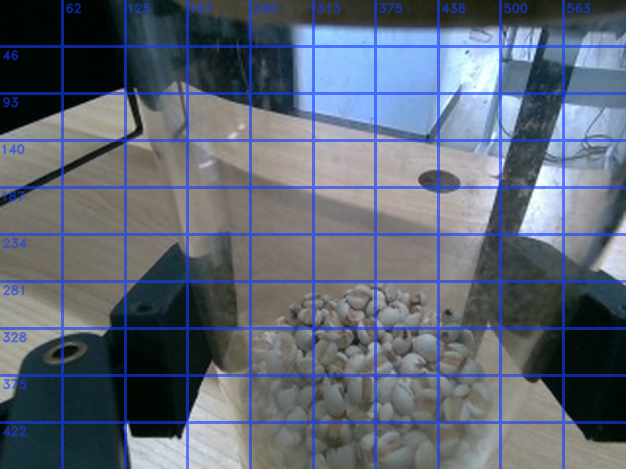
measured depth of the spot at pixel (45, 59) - 127.0 centimeters
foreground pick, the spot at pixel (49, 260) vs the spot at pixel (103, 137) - the spot at pixel (49, 260)
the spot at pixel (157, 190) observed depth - 44.4 centimeters
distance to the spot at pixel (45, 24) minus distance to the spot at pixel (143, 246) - 86.9 centimeters
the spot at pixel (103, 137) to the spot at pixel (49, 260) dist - 24.7 centimeters
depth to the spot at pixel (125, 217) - 40.5 centimeters
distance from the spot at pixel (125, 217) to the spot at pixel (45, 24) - 118.2 centimeters
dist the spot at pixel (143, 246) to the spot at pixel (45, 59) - 122.9 centimeters
